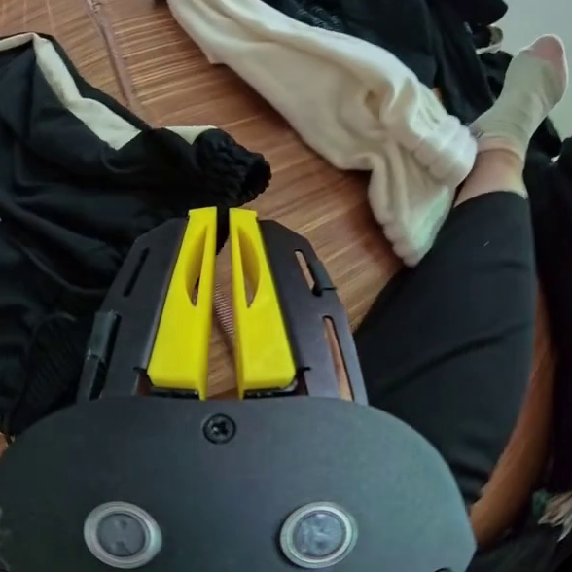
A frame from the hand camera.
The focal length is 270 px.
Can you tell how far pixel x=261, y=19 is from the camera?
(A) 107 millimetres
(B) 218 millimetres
B
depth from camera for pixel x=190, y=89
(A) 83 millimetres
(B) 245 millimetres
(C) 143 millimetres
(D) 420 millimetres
B
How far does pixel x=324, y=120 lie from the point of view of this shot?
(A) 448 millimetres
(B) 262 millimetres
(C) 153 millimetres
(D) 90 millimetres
B
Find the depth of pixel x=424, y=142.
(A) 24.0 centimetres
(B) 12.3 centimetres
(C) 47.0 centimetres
A
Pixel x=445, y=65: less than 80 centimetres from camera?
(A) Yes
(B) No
A
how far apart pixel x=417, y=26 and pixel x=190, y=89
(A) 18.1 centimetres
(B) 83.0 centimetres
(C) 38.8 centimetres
C
